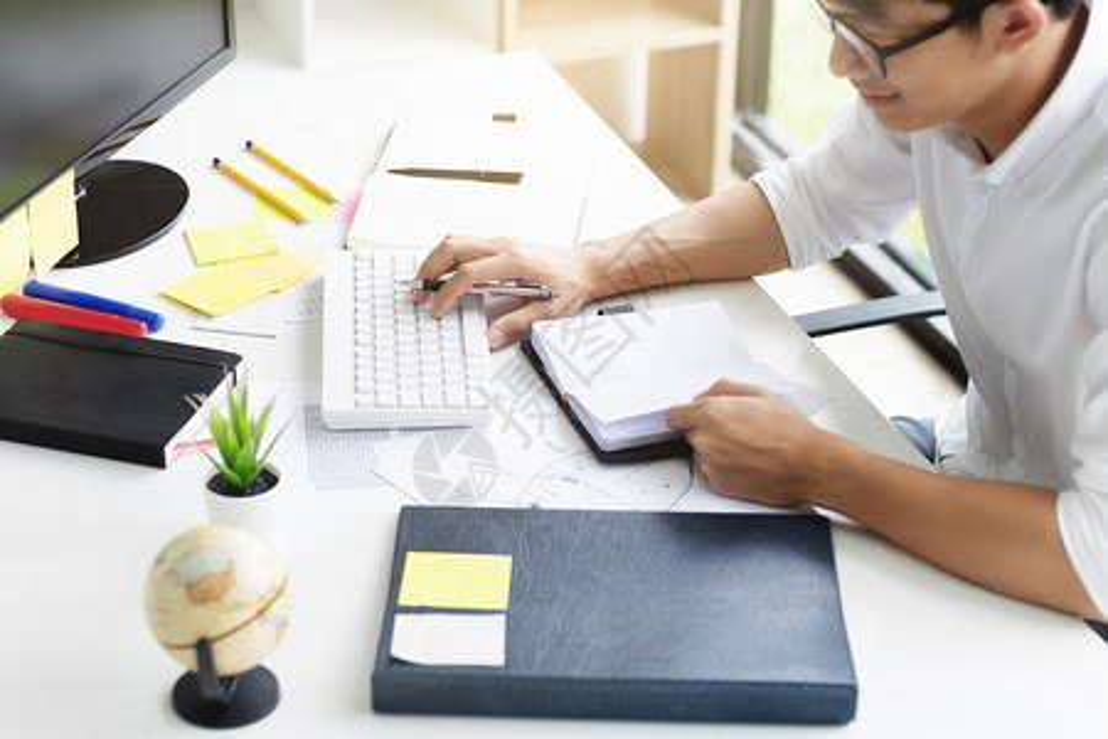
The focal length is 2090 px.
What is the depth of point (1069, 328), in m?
1.66
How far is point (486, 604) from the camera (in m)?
1.49
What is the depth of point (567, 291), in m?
1.85
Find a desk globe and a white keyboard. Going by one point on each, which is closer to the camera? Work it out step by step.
Desk globe: at (220, 621), depth ~ 135.9 cm
White keyboard: at (397, 351), depth ~ 176.0 cm
Depths: 135.9 < 176.0
Closer: desk globe
